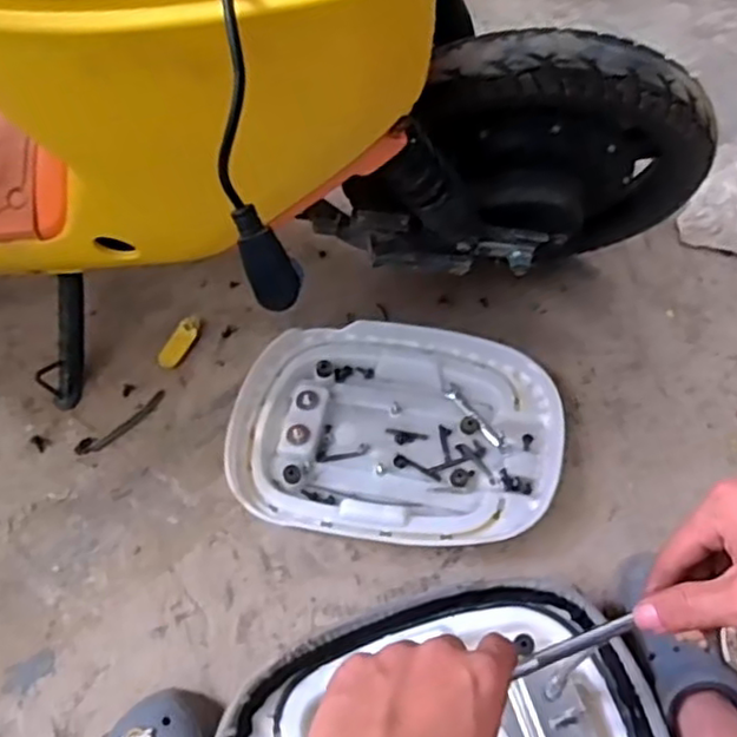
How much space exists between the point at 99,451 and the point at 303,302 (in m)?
0.306

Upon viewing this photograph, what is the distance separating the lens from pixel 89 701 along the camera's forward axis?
72.2 centimetres

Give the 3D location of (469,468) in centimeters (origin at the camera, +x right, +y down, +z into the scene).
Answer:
(11.2, 11.1, 82.0)

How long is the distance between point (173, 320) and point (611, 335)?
1.788 feet

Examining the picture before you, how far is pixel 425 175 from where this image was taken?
25.27 inches

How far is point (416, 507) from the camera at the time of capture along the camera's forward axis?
795 mm

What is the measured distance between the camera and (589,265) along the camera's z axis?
3.197 feet

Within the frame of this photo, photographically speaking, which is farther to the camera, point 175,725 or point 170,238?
point 170,238

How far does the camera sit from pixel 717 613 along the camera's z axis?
12.87 inches

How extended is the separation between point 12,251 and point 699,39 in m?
1.063

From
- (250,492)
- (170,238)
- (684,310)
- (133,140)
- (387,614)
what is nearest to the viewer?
(133,140)

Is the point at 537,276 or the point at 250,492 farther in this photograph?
the point at 537,276

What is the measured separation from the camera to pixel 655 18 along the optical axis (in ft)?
4.005

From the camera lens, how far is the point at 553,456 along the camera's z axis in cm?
79.7

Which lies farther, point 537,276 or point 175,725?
point 537,276

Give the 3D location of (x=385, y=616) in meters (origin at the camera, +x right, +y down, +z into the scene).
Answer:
(0.015, 0.220, 0.655)

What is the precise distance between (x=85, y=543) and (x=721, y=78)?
3.562 feet

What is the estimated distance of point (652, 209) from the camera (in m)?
0.856

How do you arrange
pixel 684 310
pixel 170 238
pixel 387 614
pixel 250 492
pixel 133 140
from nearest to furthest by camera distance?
pixel 133 140, pixel 387 614, pixel 170 238, pixel 250 492, pixel 684 310

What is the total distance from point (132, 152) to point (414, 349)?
0.421 metres

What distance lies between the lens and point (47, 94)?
52.0cm

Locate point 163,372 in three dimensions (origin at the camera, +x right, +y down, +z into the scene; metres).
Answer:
(-0.249, 0.006, 0.931)

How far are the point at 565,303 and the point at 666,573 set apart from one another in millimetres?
619
